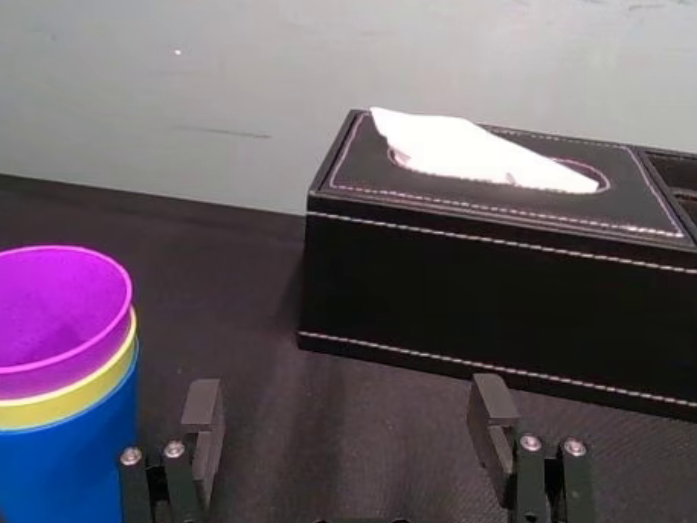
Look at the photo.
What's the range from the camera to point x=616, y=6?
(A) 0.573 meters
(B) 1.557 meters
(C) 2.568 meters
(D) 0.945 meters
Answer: A
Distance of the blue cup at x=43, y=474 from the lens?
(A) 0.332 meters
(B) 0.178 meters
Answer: B
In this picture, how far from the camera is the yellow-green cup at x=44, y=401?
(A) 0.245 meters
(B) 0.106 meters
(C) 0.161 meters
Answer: C
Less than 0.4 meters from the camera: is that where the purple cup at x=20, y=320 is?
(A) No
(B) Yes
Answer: B
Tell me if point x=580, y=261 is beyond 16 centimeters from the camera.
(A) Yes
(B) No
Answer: A
